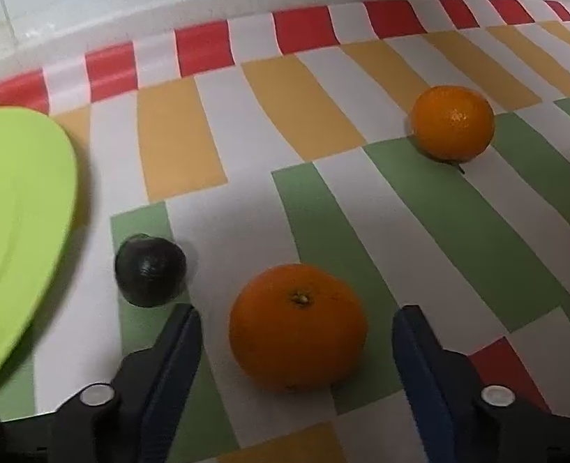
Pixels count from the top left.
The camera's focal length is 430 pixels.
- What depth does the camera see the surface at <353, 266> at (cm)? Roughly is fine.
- roughly 17 cm
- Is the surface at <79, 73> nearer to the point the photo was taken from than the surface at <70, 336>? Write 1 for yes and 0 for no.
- 0
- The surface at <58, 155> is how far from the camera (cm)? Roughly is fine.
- roughly 19 cm
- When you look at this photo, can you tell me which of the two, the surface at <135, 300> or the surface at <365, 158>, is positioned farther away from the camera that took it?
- the surface at <365, 158>
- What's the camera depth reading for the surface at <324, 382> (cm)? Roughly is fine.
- roughly 12 cm
